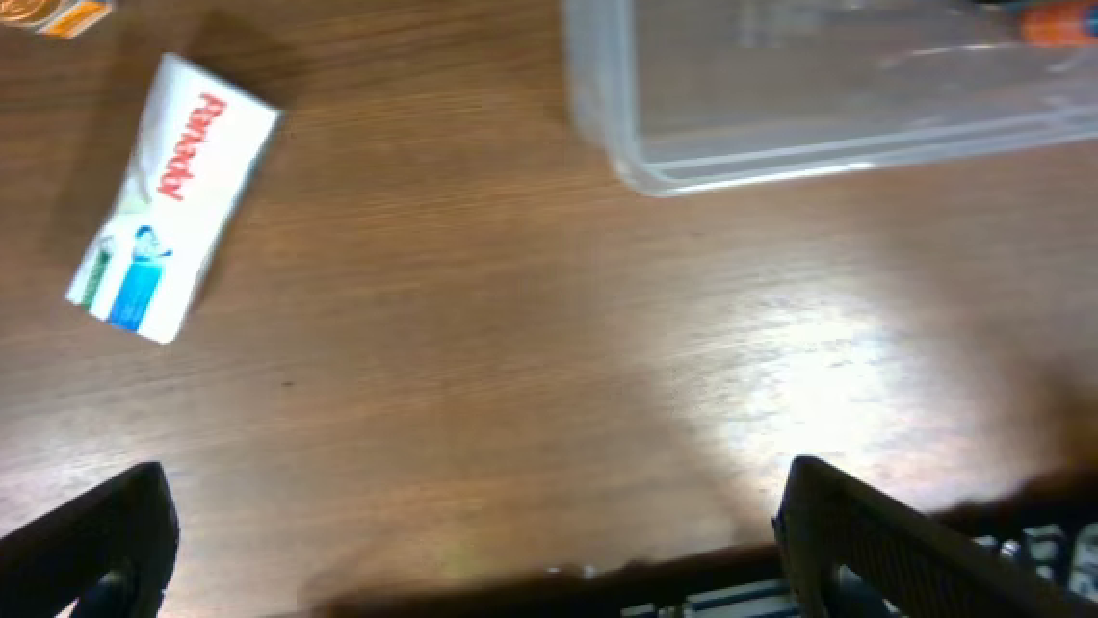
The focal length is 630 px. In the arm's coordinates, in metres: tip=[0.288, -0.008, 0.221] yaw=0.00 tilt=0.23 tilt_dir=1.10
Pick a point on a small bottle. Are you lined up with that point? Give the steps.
Small bottle: pixel (1056, 22)
Going straight down, the gripper lands at: (435, 224)
Gap right in the picture ≈ 0.313 m
Gap up in the picture ≈ 0.103 m
Picture right, in the arm's axes = (cos(yaw), sin(yaw)) = (cos(0.00), sin(0.00)) = (1.000, 0.000)
Picture up, in the arm's axes = (-sin(yaw), cos(yaw)) = (0.000, 1.000)
Move = gap right · picture right + gap up · picture up = 0.313 · (1.000, 0.000) + 0.103 · (0.000, 1.000) = (0.313, 0.103) m
New position = tip + move = (0.288, -0.008) + (0.313, 0.103) = (0.601, 0.095) m
Distance to move = √(0.313² + 0.103²) = 0.330 m
Lined up (within 0.02 m)? 0.330 ≥ 0.02, so no
